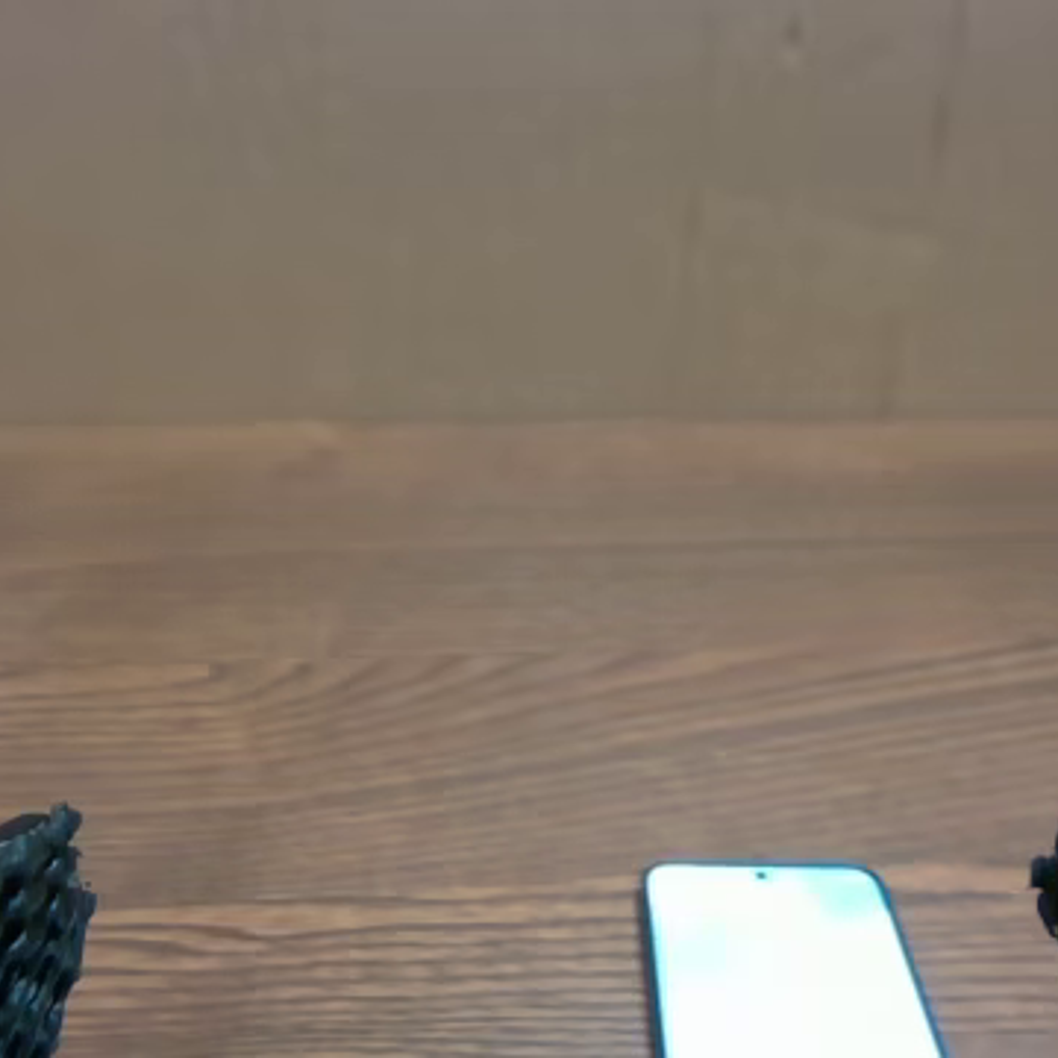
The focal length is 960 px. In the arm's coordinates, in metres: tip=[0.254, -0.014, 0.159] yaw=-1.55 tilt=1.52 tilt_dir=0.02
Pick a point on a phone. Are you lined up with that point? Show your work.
Phone: pixel (783, 974)
Spot straight below the gripper: below the picture
Gap right in the picture ~ 0.077 m
Gap up in the picture ~ 0.107 m
Picture right, in the arm's axes = (cos(yaw), sin(yaw)) = (cos(-1.55), sin(-1.55)) = (0.021, -1.000)
Picture up, in the arm's axes = (-sin(yaw), cos(yaw)) = (1.000, 0.021)
Move = gap right * picture right + gap up * picture up = 0.077 * (0.021, -1.000) + 0.107 * (1.000, 0.021) = (0.109, -0.075) m
Goal = tip + move = (0.254, -0.014) + (0.109, -0.075) = (0.363, -0.089) m
Length of the move = sqrt(0.109**2 + (-0.075)**2) = 0.132 m
Lined up (within 0.02 m)? 0.132 >= 0.02, so no
